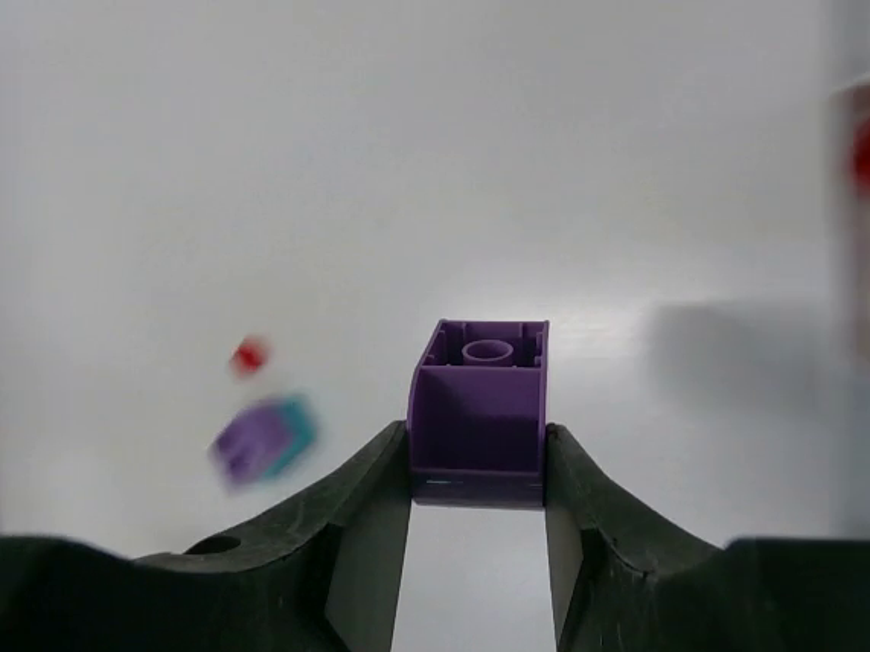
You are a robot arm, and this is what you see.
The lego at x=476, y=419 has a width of 0.032 m.
